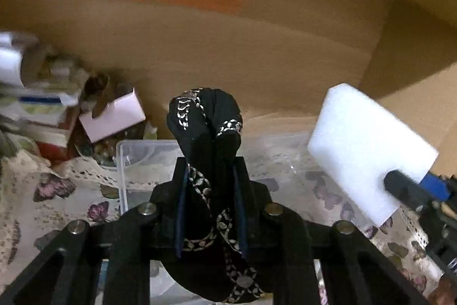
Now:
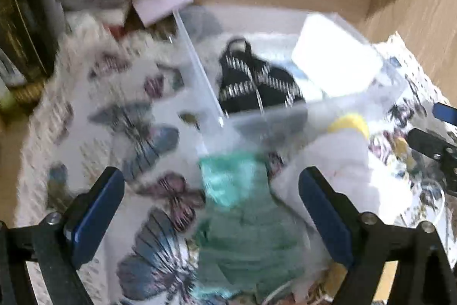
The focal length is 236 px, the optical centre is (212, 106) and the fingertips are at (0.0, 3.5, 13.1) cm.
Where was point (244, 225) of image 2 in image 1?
out of view
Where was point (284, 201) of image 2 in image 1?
out of view
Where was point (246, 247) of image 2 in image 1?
out of view
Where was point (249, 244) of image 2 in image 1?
out of view
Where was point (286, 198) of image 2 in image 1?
out of view
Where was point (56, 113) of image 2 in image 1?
[6, 231]
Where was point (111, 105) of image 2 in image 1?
[55, 230]
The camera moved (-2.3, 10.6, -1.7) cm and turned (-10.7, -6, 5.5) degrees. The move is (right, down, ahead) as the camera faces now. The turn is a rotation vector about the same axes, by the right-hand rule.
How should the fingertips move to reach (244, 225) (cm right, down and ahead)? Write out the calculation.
In image 1: out of view, so can't triangulate
Estimated depth ≈ 15.9 cm
Right of the camera ≈ 2.4 cm
Down from the camera ≈ 8.9 cm
Offset = (right, down, depth) - fingertips = (2.4, 8.9, 15.9) - (0.0, 3.5, 13.1) = (2.4, 5.4, 2.8) cm
Between the fingers? no
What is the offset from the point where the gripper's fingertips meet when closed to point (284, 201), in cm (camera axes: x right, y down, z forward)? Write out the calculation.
In image 1: out of view, so can't triangulate
Estimated depth ≈ 17.0 cm
Right of the camera ≈ 5.7 cm
Down from the camera ≈ 7.5 cm
Offset = (right, down, depth) - fingertips = (5.7, 7.5, 17.0) - (0.0, 3.5, 13.1) = (5.7, 4.0, 3.9) cm
Between the fingers? no
